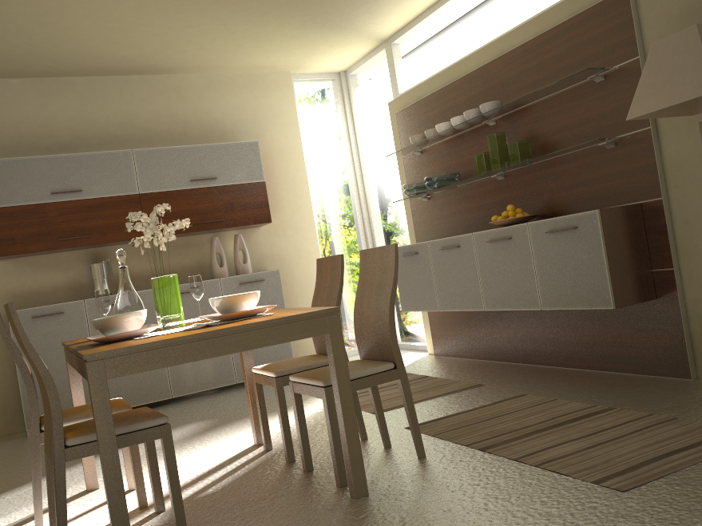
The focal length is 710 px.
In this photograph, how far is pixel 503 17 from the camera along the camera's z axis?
519cm

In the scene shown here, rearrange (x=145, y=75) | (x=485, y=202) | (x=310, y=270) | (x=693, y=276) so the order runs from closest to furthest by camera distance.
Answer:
(x=693, y=276) → (x=485, y=202) → (x=145, y=75) → (x=310, y=270)

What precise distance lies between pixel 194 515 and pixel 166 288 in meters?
1.04

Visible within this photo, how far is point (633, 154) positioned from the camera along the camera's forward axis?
13.5 ft

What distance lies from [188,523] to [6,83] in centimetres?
470

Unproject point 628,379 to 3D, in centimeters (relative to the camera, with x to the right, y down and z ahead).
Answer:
(168, 70, 424)

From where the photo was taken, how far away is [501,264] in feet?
15.8

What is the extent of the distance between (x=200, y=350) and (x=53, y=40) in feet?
12.5

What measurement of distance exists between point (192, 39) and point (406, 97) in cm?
191

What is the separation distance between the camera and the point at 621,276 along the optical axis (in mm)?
4002

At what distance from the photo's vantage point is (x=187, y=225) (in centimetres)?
340

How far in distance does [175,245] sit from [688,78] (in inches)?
186

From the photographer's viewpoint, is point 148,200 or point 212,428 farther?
point 148,200

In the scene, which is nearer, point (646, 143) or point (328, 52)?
point (646, 143)

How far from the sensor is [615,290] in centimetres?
398

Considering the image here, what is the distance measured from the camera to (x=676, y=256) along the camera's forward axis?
13.1ft

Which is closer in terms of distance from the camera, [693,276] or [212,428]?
[693,276]

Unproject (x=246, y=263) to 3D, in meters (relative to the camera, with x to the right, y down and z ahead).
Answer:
(-0.98, 0.01, 6.66)

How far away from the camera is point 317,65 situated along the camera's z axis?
23.6 ft

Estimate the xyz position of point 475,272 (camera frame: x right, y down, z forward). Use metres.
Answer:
(0.90, 0.07, 5.11)

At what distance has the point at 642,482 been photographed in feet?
8.39

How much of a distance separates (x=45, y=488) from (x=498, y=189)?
141 inches

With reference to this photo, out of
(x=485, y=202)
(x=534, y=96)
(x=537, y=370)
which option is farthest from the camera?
(x=485, y=202)
